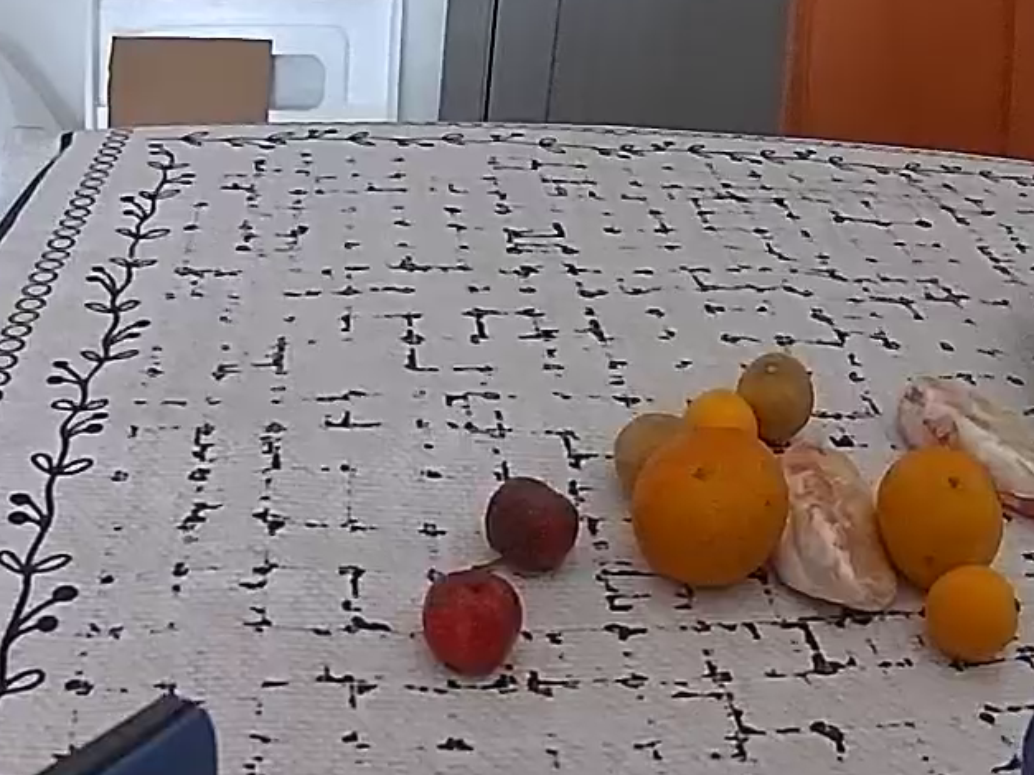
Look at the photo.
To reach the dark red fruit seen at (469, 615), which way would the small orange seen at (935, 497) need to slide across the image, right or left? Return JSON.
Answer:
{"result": "left"}
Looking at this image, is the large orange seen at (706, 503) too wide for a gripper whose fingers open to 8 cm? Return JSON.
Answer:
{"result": false}
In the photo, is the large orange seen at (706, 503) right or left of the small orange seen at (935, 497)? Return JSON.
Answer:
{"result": "left"}
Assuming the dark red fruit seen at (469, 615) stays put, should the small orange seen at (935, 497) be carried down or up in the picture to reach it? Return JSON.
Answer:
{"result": "down"}
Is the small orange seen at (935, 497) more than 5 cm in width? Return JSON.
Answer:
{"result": false}
